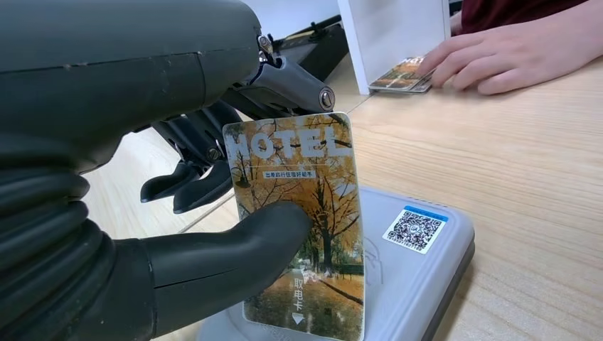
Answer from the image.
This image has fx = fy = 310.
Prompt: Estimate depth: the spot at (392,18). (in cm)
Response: The depth of the spot at (392,18) is 37.1 centimeters.

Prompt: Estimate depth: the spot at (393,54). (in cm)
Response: The depth of the spot at (393,54) is 38.4 centimeters.

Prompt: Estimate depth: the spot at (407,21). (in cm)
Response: The depth of the spot at (407,21) is 38.8 centimeters.

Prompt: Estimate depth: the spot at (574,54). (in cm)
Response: The depth of the spot at (574,54) is 26.2 centimeters.

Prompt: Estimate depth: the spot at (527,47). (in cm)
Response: The depth of the spot at (527,47) is 26.8 centimeters.

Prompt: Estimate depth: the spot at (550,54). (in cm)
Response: The depth of the spot at (550,54) is 26.4 centimeters.

